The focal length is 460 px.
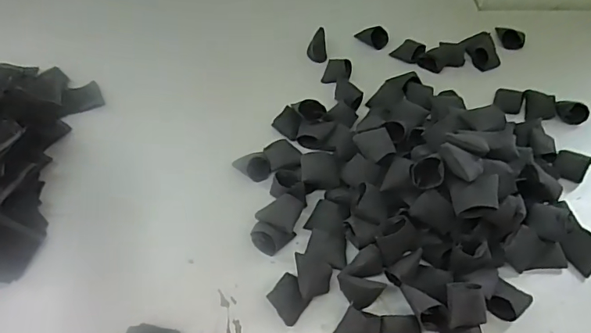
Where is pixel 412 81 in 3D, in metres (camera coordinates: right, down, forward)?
(0.153, -0.111, 0.606)

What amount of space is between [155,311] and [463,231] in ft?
1.006

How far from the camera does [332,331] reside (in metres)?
0.431

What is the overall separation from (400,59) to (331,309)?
375 millimetres

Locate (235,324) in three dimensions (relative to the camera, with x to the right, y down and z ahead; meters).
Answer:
(-0.056, 0.147, 0.434)

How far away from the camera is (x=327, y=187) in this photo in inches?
19.67

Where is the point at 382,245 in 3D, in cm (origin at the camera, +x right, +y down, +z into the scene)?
(8.3, 7.6, 44.3)

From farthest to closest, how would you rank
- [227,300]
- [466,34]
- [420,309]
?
[466,34] > [227,300] > [420,309]

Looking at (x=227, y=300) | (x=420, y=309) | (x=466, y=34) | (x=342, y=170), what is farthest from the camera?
(x=466, y=34)

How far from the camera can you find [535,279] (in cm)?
47.1

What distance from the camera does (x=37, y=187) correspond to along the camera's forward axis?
51.3 centimetres

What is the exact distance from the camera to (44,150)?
21.35 inches

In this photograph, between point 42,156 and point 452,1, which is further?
point 452,1

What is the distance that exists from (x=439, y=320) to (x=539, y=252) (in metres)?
0.124

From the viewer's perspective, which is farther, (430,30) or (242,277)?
(430,30)

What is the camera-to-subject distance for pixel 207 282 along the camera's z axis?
1.499 feet

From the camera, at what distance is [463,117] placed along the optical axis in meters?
0.520

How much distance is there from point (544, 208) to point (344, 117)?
23.8cm

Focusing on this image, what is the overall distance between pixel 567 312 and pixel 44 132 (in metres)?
0.597

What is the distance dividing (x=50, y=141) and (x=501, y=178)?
498mm

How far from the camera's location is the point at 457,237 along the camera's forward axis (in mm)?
458

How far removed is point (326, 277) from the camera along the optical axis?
44.4 centimetres

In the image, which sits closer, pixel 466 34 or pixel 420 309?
pixel 420 309
